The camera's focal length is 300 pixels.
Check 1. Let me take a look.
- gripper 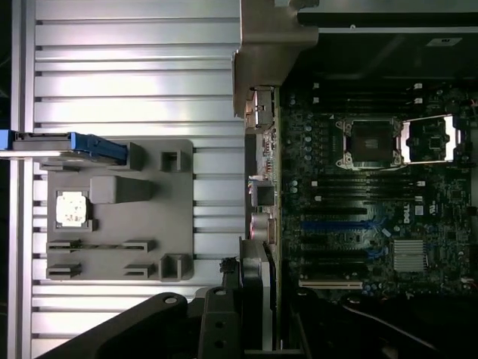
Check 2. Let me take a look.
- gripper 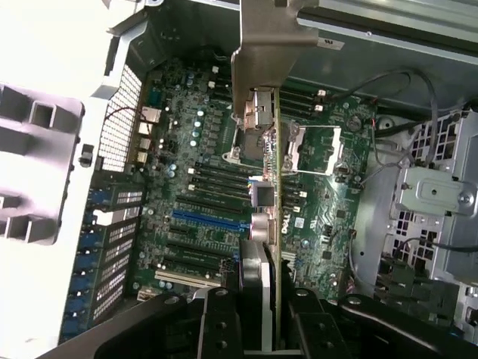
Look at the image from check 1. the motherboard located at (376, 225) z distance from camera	421 millimetres.
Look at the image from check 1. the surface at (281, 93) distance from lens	440 millimetres.
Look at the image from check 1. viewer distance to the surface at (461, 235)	420 millimetres.
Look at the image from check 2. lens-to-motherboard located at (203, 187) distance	398 millimetres.
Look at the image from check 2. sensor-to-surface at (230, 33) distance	312 millimetres.
